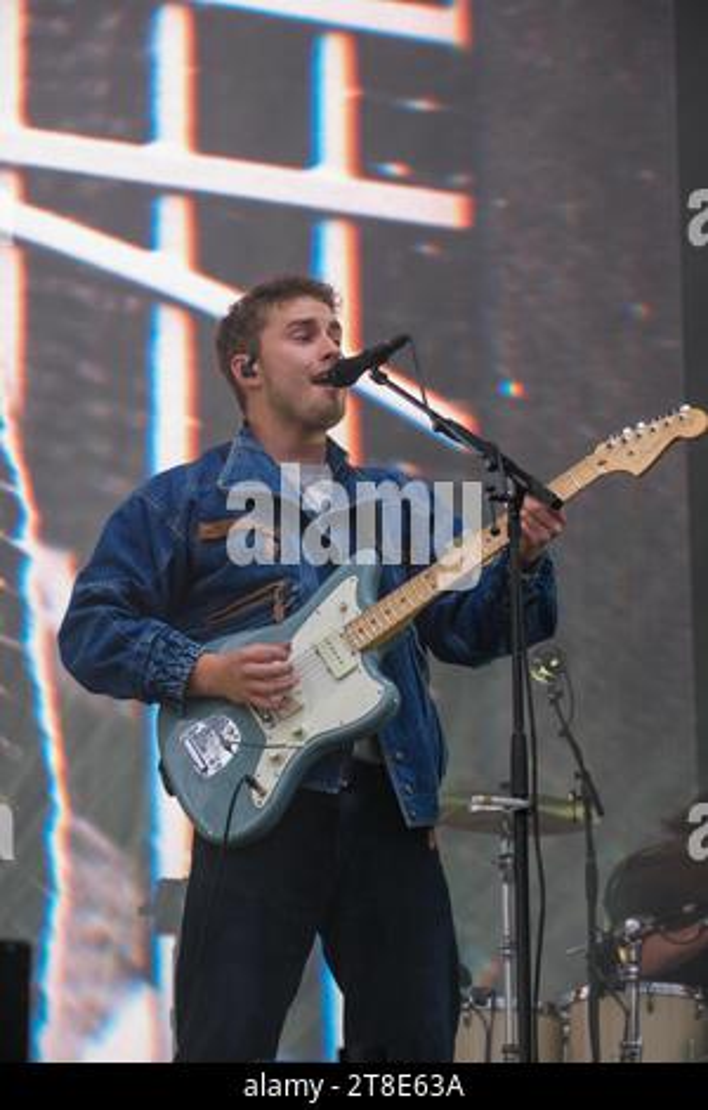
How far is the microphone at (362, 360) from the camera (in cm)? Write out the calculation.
Edge pixels: (324, 385), (406, 334)
True span across the view ≈ 17.0 cm
Span in the image = √((406 − 324)² + (385 − 334)²) = 97 px
Focal length ≈ 3840 px
Depth = focal length × true span / span in the image = 3840 × 17.0 / 97 = 673.0 cm
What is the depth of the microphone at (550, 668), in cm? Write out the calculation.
Edge pixels: (547, 643), (547, 687)
True span across the view ≈ 11.6 cm
Span in the image = 687 − 643 = 44 px
Depth = focal length × true span / span in the image = 3840 × 11.6 / 44 = 1012.4 cm
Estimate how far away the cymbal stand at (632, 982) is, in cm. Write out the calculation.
Edge pixels: (633, 918), (631, 1062)
True span across the view ≈ 36.5 cm
Span in the image = √((633 − 631)² + (1062 − 918)²) = 144 px
Depth = focal length × true span / span in the image = 3840 × 36.5 / 144 = 973.3 cm
